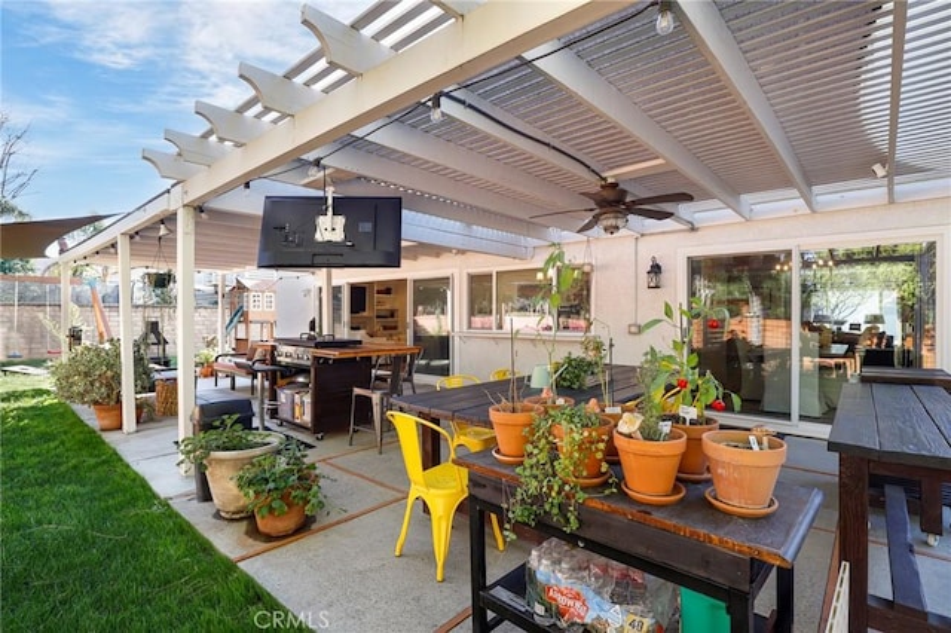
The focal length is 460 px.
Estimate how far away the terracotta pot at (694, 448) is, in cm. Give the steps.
Opposite edges: (704, 417), (704, 479)
Actual span ≈ 18.6 cm
Span in the image = 479 - 417 = 62 px
Distance from the camera = focal length * actual span / span in the image = 460 * 18.6 / 62 = 138.0 cm
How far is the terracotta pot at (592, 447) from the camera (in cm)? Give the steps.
Opposite edges: (599, 416), (599, 477)
Actual span ≈ 18.6 cm
Span in the image = 477 - 416 = 61 px
Distance from the camera = focal length * actual span / span in the image = 460 * 18.6 / 61 = 140.3 cm
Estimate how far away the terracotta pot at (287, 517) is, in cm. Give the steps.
Opposite edges: (256, 528), (306, 507)
Actual span ≈ 32.1 cm
Span in the image = sqrt((306 - 256)^2 + (528 - 507)^2) = 54 px
Distance from the camera = focal length * actual span / span in the image = 460 * 32.1 / 54 = 273.4 cm
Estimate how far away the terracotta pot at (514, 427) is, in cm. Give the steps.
Opposite edges: (517, 402), (517, 460)
Actual span ≈ 20.4 cm
Span in the image = 460 - 402 = 58 px
Distance from the camera = focal length * actual span / span in the image = 460 * 20.4 / 58 = 161.8 cm
